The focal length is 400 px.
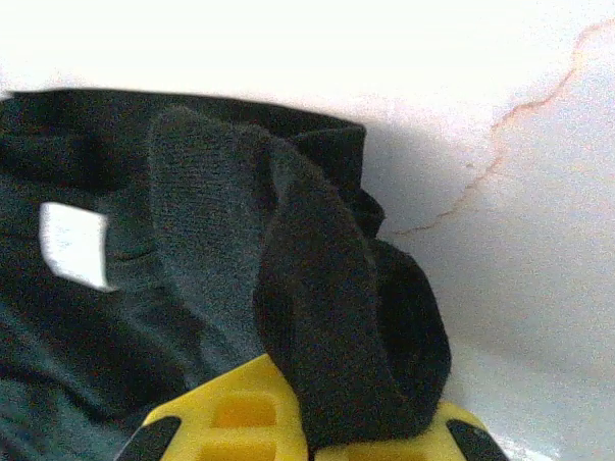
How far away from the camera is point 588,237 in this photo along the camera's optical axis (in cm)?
8.0

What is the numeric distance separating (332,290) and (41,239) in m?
0.120

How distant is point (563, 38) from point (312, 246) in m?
0.062

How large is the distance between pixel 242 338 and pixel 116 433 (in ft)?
0.259

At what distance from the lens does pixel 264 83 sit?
10.9 cm

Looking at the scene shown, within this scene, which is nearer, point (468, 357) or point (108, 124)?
point (468, 357)

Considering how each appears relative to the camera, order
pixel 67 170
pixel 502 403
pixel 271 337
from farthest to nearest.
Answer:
pixel 67 170, pixel 502 403, pixel 271 337

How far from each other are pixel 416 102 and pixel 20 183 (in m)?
0.128

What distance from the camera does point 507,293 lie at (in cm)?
9.0

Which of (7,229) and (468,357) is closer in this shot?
(468,357)

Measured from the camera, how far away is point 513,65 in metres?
0.080

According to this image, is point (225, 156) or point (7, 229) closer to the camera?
point (225, 156)

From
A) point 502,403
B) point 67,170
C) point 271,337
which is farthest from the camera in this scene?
point 67,170

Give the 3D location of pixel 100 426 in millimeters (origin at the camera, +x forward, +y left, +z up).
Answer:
(138, 72, -68)

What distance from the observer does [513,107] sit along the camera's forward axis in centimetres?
8.2

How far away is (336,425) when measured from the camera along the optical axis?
0.196ft

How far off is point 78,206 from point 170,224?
5.2cm

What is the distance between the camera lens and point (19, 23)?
15.9 cm

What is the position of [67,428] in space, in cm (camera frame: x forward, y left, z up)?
(14.5, 8.7, -7.2)

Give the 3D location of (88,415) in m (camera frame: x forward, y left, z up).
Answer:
(0.140, 0.077, -0.065)

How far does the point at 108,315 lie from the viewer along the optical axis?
14.2cm

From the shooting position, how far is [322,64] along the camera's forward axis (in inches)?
3.93

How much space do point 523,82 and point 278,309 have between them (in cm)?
6.6
